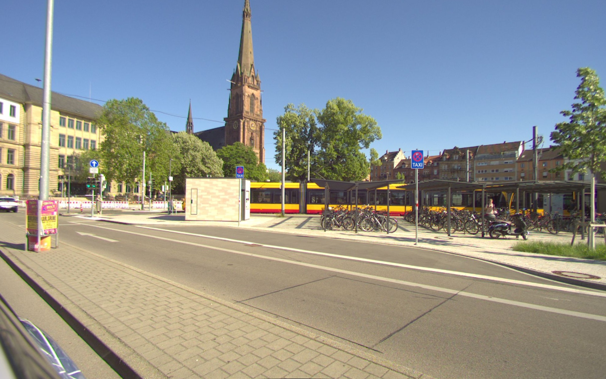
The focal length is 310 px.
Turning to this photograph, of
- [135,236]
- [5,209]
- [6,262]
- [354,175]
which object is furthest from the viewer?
[354,175]

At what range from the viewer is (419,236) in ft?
47.7

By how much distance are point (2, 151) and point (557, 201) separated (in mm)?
81227

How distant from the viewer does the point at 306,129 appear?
68.2 meters

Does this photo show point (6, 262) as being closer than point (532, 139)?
Yes

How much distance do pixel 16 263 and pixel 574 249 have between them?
14.7 metres

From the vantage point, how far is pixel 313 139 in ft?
218

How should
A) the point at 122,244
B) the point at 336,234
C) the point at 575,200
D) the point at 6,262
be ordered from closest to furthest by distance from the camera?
the point at 6,262 < the point at 122,244 < the point at 336,234 < the point at 575,200

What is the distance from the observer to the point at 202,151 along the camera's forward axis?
71.4m

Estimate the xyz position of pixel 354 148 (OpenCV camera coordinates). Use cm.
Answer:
(1030, -714, 5803)

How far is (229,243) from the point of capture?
11.5 m

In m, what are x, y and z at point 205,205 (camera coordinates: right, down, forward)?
(-6.13, 1.07, 20.78)

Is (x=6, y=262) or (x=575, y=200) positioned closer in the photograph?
(x=6, y=262)

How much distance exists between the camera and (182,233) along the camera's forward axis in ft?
47.4

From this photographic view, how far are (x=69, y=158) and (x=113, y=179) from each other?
12.2 metres

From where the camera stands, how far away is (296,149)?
61234 mm

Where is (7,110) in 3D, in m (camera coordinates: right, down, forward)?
(-54.18, -14.18, 58.66)

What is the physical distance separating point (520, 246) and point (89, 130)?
85.5 m

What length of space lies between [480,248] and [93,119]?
2763 inches

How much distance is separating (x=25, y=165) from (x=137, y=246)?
232 feet

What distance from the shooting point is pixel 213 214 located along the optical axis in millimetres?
20702

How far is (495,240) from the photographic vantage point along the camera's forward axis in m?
13.6

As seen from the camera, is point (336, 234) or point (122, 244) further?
point (336, 234)
